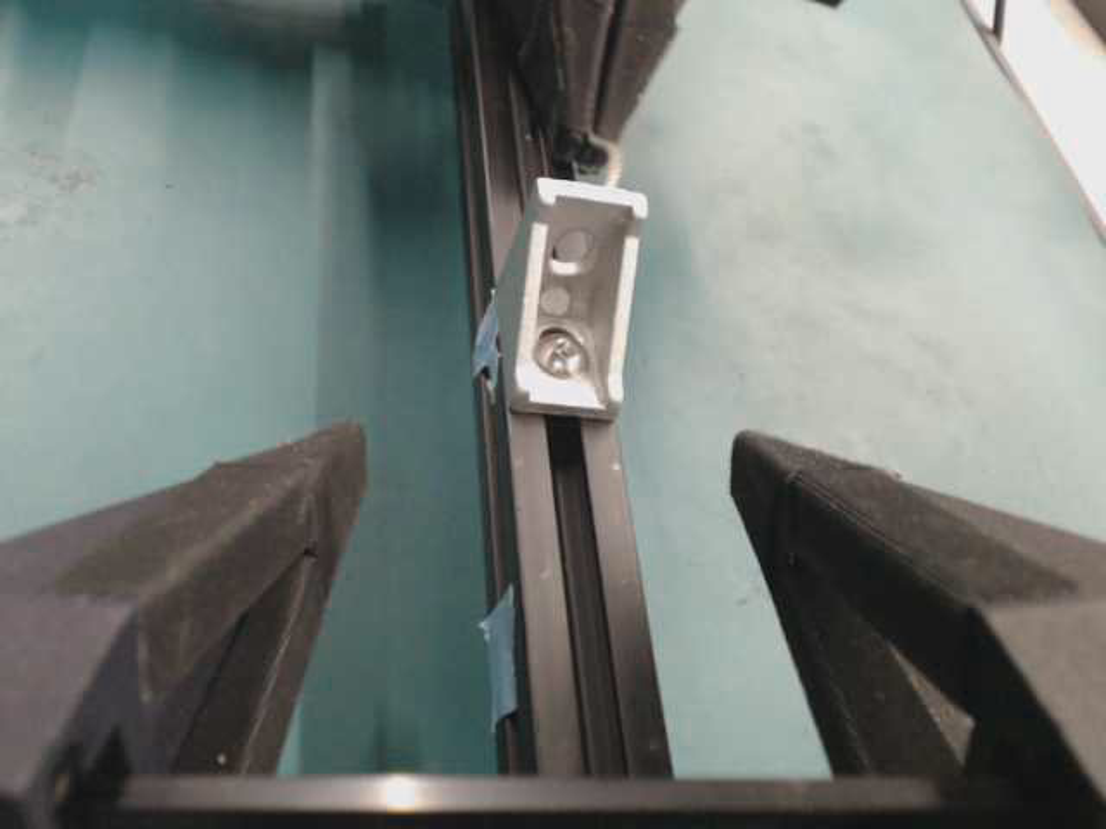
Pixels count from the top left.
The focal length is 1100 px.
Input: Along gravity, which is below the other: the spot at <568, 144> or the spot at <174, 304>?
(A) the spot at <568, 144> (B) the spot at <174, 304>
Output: B
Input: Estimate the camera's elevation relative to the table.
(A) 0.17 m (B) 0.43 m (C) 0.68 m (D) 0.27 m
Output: A
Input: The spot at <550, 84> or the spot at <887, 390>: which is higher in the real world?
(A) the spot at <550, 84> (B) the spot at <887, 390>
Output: A
